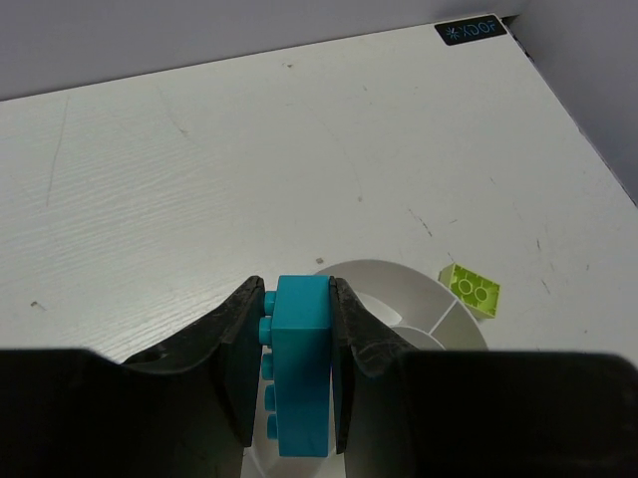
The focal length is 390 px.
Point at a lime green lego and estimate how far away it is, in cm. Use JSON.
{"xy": [477, 291], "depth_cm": 33.6}
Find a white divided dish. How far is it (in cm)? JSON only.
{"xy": [409, 301], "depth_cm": 27.6}
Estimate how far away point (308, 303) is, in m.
0.13
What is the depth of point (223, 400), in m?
0.08
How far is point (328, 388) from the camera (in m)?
0.13
